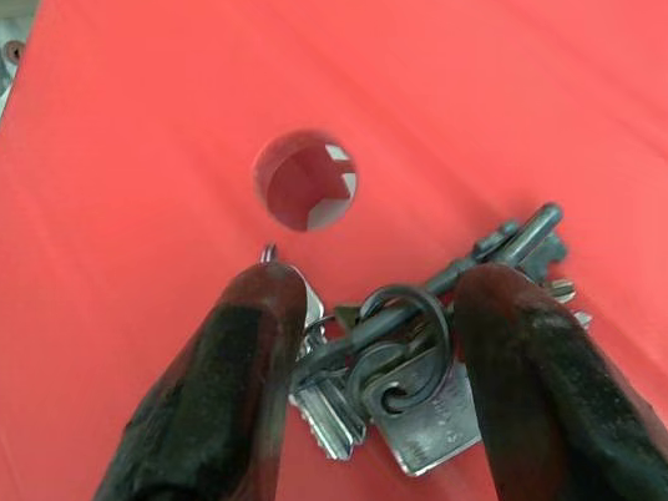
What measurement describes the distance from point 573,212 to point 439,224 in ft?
0.097

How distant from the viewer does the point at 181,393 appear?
0.204 ft

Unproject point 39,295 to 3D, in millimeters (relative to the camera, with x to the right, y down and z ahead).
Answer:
(-87, 14, 150)

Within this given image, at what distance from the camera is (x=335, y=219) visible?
13.0 centimetres

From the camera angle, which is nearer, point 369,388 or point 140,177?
point 369,388

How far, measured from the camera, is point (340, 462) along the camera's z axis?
110 mm

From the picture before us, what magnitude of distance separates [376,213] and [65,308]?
94mm

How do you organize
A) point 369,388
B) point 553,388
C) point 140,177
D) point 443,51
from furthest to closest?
point 140,177 > point 443,51 > point 369,388 > point 553,388

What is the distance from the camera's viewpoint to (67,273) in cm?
14.9

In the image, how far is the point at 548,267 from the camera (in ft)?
0.359

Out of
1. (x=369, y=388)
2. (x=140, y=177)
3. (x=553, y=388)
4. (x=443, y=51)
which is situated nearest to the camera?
(x=553, y=388)

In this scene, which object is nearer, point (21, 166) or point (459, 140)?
point (459, 140)

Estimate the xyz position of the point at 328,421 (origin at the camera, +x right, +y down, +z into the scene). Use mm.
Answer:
(-1, 37, 108)

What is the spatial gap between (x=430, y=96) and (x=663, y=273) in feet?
0.222

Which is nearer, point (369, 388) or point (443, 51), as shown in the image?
point (369, 388)

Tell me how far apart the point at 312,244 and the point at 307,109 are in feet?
0.131

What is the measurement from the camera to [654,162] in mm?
108

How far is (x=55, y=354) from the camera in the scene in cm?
14.2

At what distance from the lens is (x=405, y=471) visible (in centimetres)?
10.2

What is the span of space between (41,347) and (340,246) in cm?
9.2

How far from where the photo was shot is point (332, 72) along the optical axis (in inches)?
5.56

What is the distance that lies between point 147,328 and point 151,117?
67 millimetres

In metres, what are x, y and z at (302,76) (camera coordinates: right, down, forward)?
(-0.009, -0.050, 0.144)
